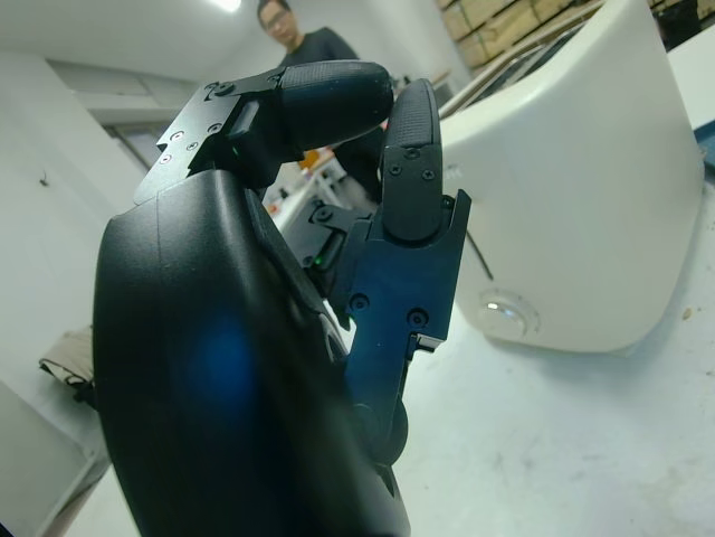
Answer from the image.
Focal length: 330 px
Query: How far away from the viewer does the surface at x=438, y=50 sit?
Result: Approximately 2.742 m.
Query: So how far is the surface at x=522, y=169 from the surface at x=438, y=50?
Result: Approximately 3.148 m.
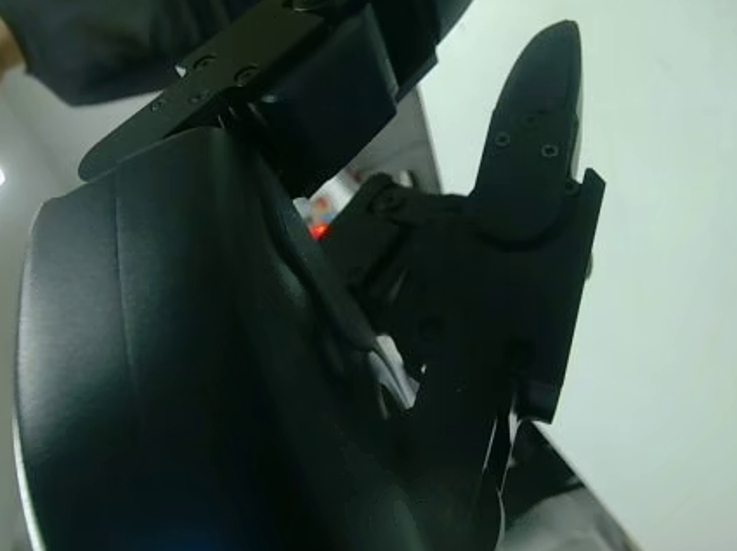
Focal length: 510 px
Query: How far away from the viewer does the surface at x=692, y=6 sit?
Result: Approximately 0.219 m.
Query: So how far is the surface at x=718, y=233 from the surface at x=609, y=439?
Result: Approximately 0.312 m.
